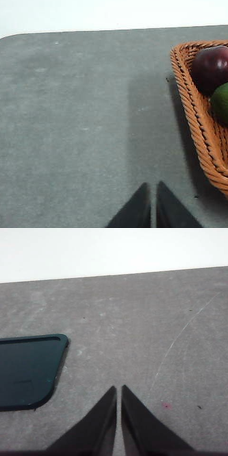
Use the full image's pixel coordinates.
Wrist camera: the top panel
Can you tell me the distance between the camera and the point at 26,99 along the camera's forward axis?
451 mm

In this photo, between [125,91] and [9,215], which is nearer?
[9,215]

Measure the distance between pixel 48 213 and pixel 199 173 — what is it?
0.141m

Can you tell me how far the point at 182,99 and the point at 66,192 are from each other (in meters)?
0.142

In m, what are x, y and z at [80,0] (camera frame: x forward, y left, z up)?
(0.673, 0.068, 0.239)

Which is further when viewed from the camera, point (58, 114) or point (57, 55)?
point (57, 55)

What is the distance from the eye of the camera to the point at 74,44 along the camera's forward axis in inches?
25.29

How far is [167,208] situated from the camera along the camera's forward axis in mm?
96

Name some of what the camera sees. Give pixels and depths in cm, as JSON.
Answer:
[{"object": "dark plum", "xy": [214, 68], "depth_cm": 36.4}]

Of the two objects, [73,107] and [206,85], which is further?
[73,107]

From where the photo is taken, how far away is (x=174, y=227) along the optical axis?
0.085 m

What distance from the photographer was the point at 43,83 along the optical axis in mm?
491

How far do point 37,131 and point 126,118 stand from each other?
106mm

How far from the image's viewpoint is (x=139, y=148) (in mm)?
336

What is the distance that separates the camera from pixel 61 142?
1.173 feet

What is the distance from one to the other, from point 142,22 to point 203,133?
495mm

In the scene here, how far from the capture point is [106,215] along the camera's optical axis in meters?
0.264

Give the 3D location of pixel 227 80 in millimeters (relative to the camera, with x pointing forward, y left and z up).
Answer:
(368, -139, 41)
